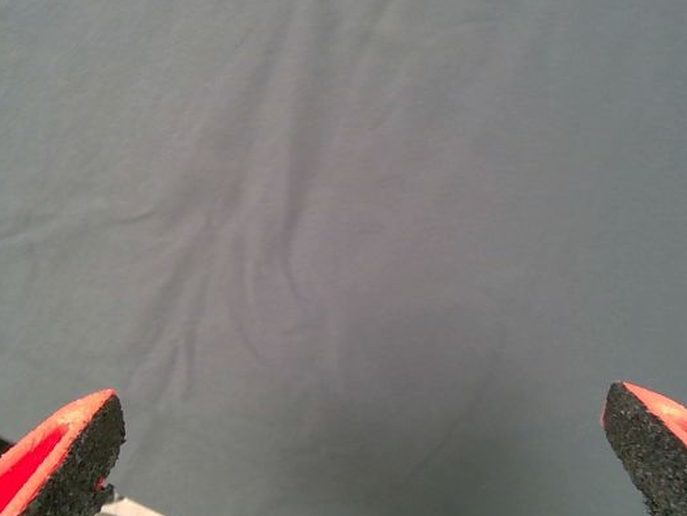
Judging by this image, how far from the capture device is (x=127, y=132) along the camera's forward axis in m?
0.237

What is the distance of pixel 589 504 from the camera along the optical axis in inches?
10.83

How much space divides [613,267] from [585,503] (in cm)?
13.1

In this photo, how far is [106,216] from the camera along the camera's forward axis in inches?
9.38

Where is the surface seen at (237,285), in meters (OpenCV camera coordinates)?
(-0.053, 0.014, 0.249)

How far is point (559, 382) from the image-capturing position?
0.270 metres

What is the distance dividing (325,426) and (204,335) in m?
0.078

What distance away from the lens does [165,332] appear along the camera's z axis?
0.246 m

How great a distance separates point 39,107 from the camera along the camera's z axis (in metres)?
0.231

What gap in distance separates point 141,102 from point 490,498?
0.271 meters

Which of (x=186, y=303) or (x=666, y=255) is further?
(x=666, y=255)

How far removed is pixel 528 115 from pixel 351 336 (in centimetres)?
14.3

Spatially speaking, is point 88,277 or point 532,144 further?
point 532,144

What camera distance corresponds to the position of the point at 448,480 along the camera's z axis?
266mm

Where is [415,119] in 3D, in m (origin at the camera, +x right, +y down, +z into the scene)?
(0.036, -0.068, 0.254)

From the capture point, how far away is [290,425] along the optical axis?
0.256 m

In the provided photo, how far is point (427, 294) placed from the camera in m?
0.260

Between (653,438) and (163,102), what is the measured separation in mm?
231

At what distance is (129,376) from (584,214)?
24.7 cm

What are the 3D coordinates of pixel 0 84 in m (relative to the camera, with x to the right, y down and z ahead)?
(-0.159, -0.081, 0.229)

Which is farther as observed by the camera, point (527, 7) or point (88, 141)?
point (527, 7)
